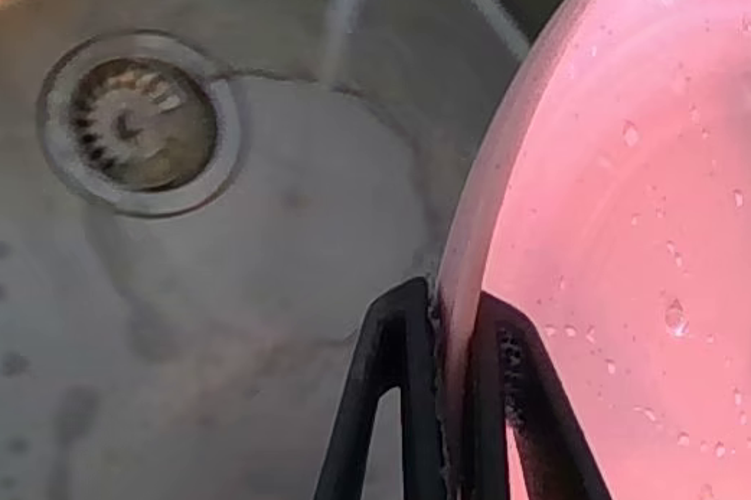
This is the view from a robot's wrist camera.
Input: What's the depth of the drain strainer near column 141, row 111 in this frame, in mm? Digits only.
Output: 551
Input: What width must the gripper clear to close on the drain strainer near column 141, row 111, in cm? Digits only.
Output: 11.1
